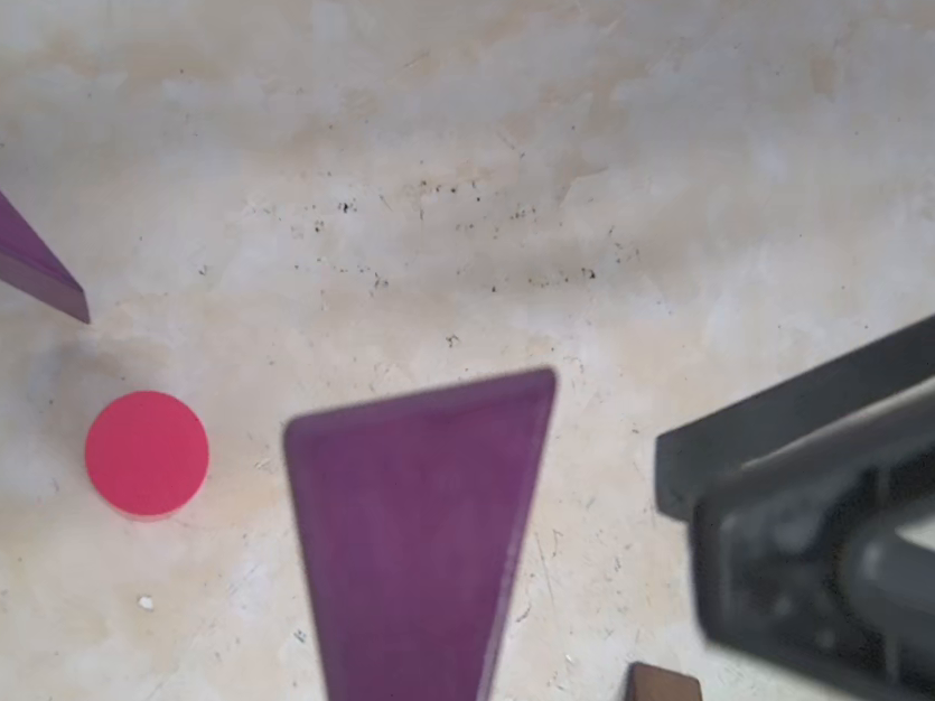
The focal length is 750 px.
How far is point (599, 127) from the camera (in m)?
0.282
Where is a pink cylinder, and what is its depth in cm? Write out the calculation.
Position in the image: (146, 451)
Edge pixels: (103, 409), (191, 498)
Size in the image = sqrt((191 - 103)^2 + (498 - 409)^2) = 125 px
Actual size ≈ 3.0 cm
Depth = focal length * actual size / size in the image = 750 * 3.0 / 125 = 18.0 cm
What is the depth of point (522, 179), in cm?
26.8
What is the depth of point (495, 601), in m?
0.061
